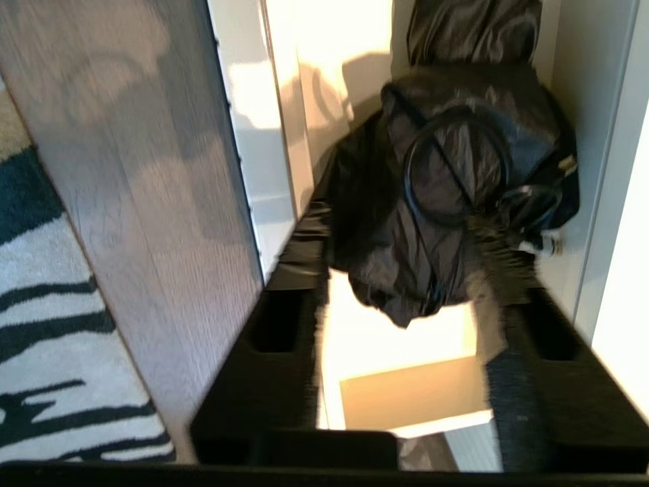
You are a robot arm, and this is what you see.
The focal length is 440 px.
Going straight from the surface at column 72, row 325 to the surface at column 524, row 41 covers 69 cm.
The distance between the lens and the surface at column 127, row 149 is 57 cm.
The camera's distance to the surface at column 72, row 325 comes out to 67 cm.
The surface at column 433, row 21 lies at roughly 23 cm from the camera.
The surface at column 532, row 141 sits 22 cm from the camera.
